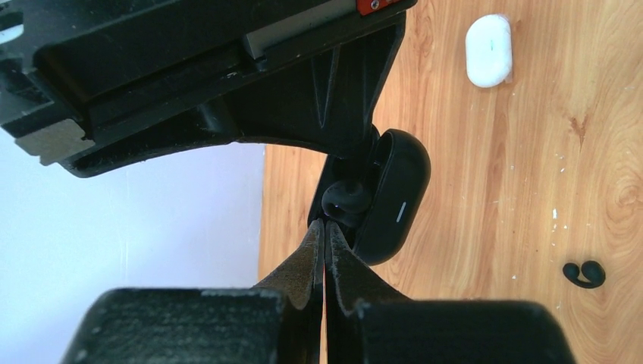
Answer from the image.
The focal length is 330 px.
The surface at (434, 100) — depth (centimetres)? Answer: 37.0 centimeters
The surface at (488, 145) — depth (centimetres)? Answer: 32.6 centimeters
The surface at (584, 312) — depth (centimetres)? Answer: 26.9 centimeters
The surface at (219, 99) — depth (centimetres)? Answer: 8.9 centimeters
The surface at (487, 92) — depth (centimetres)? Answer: 32.7 centimeters
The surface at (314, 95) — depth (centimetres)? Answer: 11.8 centimeters
